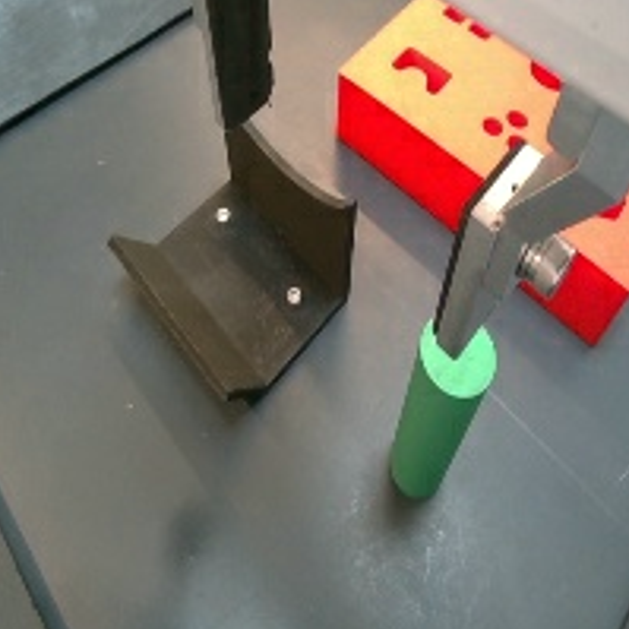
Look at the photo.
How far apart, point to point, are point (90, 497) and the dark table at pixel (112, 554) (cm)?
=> approx. 3.0 centimeters
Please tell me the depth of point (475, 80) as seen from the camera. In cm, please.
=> approx. 36.4 centimeters
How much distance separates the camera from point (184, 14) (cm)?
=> approx. 47.4 centimeters
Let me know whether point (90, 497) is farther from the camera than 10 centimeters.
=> yep
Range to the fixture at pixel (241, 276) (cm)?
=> approx. 34.0 centimeters
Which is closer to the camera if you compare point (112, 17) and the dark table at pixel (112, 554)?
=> the dark table at pixel (112, 554)
